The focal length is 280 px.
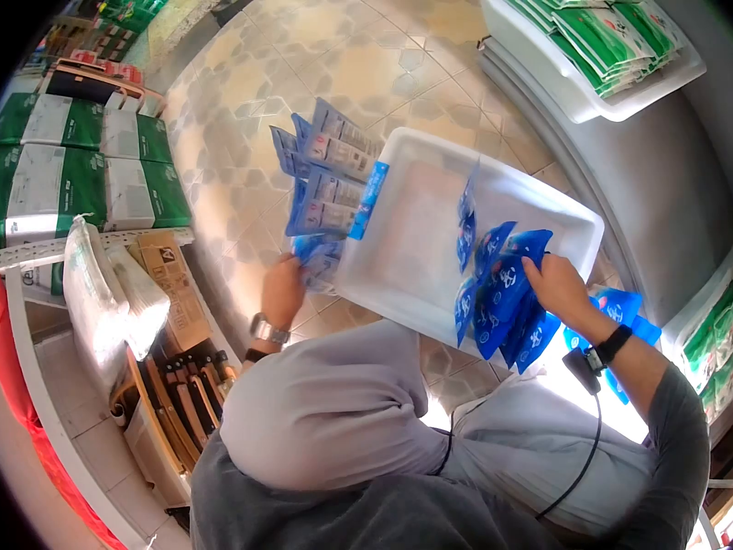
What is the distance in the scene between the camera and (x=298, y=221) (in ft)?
1.546

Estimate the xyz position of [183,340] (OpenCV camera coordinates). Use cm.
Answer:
(-43.2, 14.8, 55.1)

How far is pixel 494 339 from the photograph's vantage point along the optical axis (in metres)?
0.408

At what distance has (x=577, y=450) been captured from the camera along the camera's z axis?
226 millimetres

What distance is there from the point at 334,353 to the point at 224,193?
0.663 m

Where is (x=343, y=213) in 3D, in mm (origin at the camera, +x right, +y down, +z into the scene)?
(-44, -118, 537)

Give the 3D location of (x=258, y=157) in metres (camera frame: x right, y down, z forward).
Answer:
(-0.298, -0.317, 0.681)

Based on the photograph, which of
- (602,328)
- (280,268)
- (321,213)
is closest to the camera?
(602,328)

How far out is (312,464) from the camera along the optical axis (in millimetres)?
174

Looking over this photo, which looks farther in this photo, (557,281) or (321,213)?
(321,213)

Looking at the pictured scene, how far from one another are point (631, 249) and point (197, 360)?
0.949m

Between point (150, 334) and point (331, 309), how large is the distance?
434mm

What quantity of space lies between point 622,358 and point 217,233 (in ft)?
3.101

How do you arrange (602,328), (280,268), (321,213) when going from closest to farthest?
(602,328) → (280,268) → (321,213)

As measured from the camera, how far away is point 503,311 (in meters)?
0.400

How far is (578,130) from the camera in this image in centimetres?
33.3

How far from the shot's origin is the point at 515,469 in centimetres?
27.5

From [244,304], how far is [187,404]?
0.365 meters

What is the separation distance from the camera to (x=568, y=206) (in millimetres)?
406

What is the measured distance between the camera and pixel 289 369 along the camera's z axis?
23.1 centimetres

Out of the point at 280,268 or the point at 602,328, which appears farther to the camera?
the point at 280,268

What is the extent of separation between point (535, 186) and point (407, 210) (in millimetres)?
266
